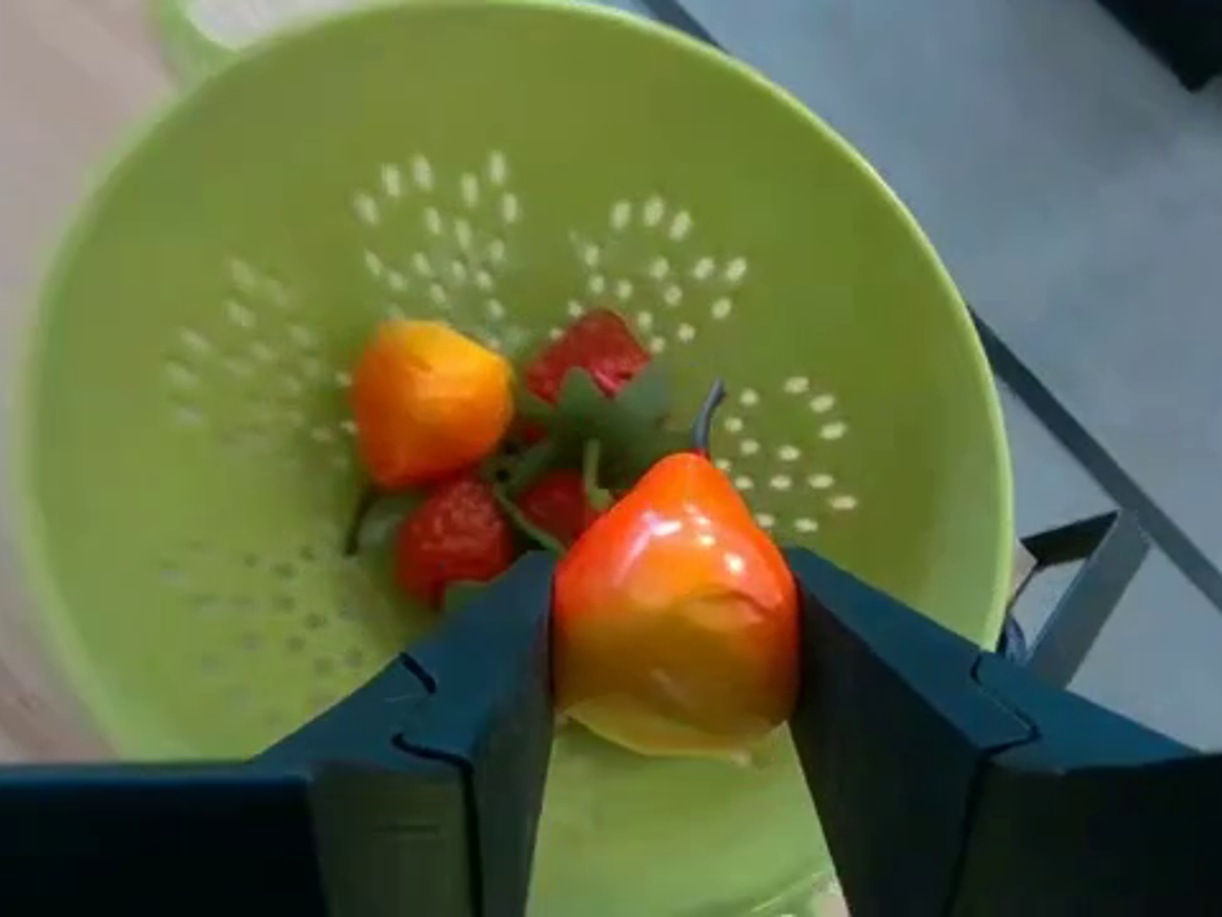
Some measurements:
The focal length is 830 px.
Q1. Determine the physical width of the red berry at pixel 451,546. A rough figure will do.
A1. 0.02 m

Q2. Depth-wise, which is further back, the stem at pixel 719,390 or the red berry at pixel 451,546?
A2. the stem

